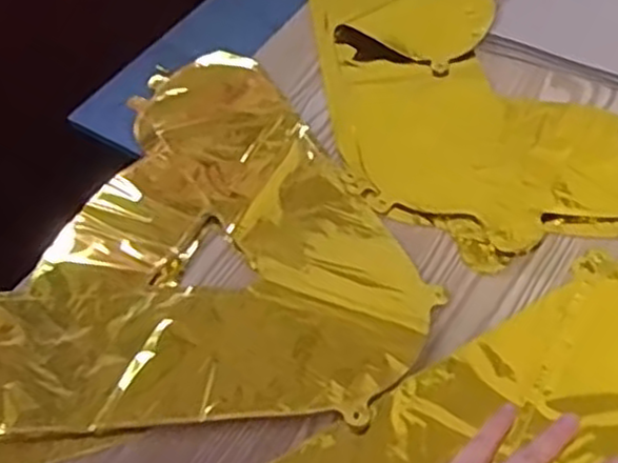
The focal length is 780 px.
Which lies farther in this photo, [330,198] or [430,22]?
[430,22]

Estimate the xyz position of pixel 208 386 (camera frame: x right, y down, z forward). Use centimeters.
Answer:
(-6.5, 10.2, 53.6)

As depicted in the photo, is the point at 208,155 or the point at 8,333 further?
the point at 208,155

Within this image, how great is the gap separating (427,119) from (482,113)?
4.8 centimetres

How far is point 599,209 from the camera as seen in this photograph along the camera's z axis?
1.931 ft

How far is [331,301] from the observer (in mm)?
567

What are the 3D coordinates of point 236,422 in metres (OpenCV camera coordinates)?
(-0.045, 0.123, 0.524)

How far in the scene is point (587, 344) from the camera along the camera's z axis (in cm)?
52.3

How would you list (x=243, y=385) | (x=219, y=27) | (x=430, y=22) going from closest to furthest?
(x=243, y=385), (x=430, y=22), (x=219, y=27)

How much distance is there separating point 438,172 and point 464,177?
0.022 meters

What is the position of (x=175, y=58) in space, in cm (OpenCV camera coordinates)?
(-13.2, -17.3, 78.3)

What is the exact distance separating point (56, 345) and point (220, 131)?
0.730 feet

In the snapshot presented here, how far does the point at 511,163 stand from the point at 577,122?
0.255 ft

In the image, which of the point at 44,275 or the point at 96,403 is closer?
the point at 96,403

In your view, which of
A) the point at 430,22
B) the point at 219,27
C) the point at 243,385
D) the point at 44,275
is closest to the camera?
the point at 243,385

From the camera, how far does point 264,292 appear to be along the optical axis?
57.4 cm

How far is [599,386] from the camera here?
0.506m

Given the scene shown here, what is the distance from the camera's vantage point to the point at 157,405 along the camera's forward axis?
0.533 meters

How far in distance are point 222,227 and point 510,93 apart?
279mm

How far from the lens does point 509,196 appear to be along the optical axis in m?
0.601

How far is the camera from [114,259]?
60.8cm

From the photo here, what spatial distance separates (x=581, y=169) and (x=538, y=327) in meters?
0.150

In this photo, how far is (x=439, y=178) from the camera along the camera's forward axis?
2.029ft
